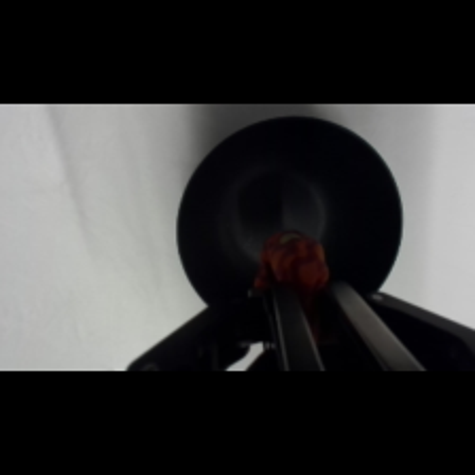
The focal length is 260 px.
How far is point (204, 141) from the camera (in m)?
0.24
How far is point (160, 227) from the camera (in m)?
0.26
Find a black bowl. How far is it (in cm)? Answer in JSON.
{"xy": [317, 179], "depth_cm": 24.4}
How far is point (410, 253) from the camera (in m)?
0.27
